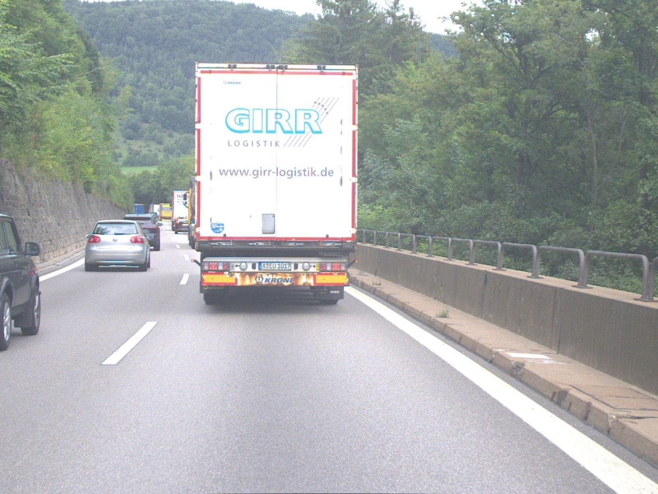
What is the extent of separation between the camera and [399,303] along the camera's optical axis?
25779 mm

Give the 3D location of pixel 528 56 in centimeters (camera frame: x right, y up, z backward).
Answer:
(596, 564, -4211)

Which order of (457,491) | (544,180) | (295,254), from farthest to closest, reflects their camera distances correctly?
1. (544,180)
2. (295,254)
3. (457,491)

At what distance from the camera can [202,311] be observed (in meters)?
23.5

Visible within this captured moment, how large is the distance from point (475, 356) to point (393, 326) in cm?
435

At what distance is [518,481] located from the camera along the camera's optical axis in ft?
27.7

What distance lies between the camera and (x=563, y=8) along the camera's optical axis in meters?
36.4

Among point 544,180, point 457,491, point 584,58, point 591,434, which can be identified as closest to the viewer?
point 457,491

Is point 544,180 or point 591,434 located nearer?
point 591,434

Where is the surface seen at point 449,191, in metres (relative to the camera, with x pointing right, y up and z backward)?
(4.96, 2.26, -58.07)

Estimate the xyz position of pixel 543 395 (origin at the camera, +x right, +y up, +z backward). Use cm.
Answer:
(189, -130, -1244)

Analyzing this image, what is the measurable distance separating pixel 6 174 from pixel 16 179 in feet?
1.45

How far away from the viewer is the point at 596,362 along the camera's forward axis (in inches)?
543

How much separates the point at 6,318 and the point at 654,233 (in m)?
18.7

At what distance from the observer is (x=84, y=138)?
225 ft

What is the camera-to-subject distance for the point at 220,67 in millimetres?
21398

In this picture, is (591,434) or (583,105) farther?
(583,105)

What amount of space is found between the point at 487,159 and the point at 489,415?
4112cm

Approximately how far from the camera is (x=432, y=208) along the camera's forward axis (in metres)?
56.7

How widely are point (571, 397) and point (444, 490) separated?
370cm

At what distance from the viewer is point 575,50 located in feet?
119

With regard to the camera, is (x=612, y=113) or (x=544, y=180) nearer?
(x=612, y=113)

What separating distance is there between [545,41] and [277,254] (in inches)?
635
